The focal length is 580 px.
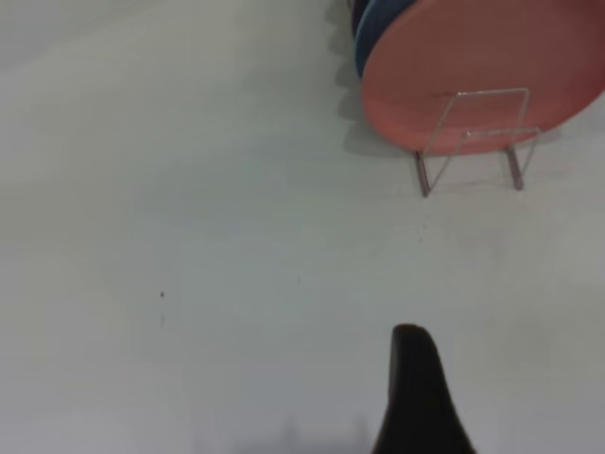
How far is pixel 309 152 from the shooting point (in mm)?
545

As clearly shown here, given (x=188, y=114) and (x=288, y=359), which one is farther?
(x=188, y=114)

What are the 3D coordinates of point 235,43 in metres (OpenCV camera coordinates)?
(-0.074, -0.194, 0.590)

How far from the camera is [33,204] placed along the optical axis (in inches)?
21.26

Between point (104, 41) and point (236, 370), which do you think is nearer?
point (236, 370)

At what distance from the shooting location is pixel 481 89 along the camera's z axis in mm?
466

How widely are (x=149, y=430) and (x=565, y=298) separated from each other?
0.358 m

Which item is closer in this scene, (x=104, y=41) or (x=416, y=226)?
(x=416, y=226)

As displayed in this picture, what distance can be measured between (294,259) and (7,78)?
1.141 ft

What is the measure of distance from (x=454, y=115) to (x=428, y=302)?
0.161 m

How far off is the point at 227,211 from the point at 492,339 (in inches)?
10.02

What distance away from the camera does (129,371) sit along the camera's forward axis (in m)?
0.486

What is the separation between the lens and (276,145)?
1.803 ft

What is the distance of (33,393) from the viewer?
484 mm

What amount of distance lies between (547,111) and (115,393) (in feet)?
1.404

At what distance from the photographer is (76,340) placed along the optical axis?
0.497 meters

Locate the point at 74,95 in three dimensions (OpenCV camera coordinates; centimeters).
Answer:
(-23.2, -13.7, 57.7)

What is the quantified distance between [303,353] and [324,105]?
0.782 ft

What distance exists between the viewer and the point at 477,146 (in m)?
0.525

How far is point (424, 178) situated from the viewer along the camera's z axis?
529 mm

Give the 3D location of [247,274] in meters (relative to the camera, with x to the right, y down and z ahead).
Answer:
(-0.054, 0.036, 0.508)
